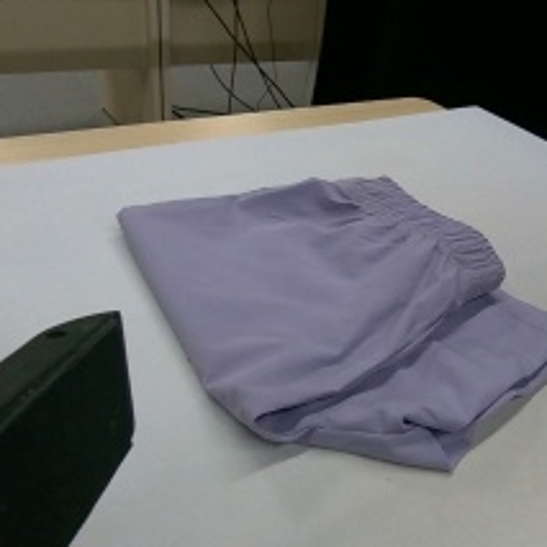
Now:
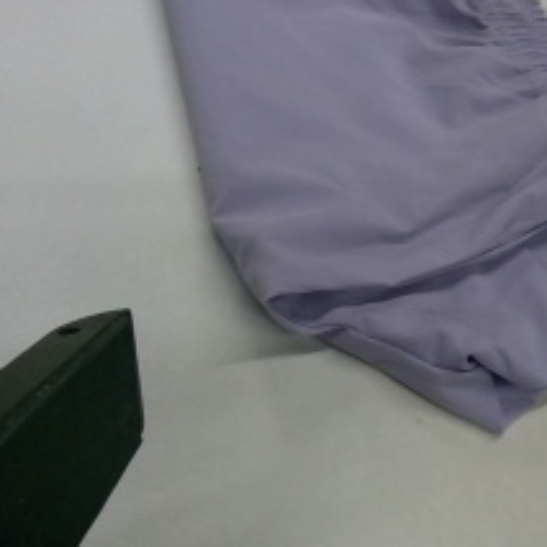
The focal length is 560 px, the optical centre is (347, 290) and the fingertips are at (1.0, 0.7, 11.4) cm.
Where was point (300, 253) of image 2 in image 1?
[268, 387]
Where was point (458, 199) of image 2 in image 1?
[369, 321]
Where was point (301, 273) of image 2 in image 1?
[272, 398]
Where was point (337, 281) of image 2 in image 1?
[298, 397]
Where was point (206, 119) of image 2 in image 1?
[184, 325]
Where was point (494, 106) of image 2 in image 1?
[378, 255]
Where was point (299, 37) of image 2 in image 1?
[233, 254]
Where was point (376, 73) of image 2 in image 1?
[292, 260]
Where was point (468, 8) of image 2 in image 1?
[343, 199]
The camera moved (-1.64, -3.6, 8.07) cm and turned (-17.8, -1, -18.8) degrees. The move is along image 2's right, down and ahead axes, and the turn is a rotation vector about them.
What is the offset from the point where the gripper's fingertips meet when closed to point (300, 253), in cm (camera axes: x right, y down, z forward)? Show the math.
Match in image 1: (268, 387)
Lens distortion: small
With the camera's turn undone = (268, 387) rotated by (17.8, 1, 18.8) degrees = (279, 185)
Shift in y = 185 - 253 = -68 px
Pixels from centre = 185 - 290 = -105 px
Depth = (focal length × move down - pixels from centre × move ahead) / shift = (560 × (-3.6) - (-105) × 8.07) / (-68) = (-2016 - (-847.35)) / (-68) = -1168.65 / (-68) = 17.2 cm
Right of the camera = (x - centre x) × depth / focal length = (300 - 347) × 17.2 / 560 = -1.4 cm
Down from the camera = (y - centre y) × depth / focal length = (253 - 290) × 17.2 / 560 = -1.1 cm
From the fingertips = (right, down, depth) - fingertips = (-1.4, -1.1, 17.2) - (1.0, 0.7, 11.4) = (-2.4, -1.8, 5.8) cm
Between the fingers? no
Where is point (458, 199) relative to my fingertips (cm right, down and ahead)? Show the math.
Match in image 1: (369, 321)
Lens distortion: small
With the camera's turn undone = (369, 321) rotated by (17.8, 1, 18.8) degrees = (397, 154)
Shift in x = 397 - 458 = -61 px
Pixels from centre = 397 - 347 = 50 px
Depth = (focal length × move right - pixels from centre × move ahead) / shift = (560 × (-1.64) - 50 × 8.07) / (-61) = (-918.4 - 403.5) / (-61) = -1321.9 / (-61) = 21.7 cm
Right of the camera = (x - centre x) × depth / focal length = (458 - 347) × 21.7 / 560 = 4.3 cm
Down from the camera = (y - centre y) × depth / focal length = (199 - 290) × 21.7 / 560 = -3.5 cm
From the fingertips = (right, down, depth) - fingertips = (4.3, -3.5, 21.7) - (1.0, 0.7, 11.4) = (3.3, -4.2, 10.3) cm
Between the fingers? no
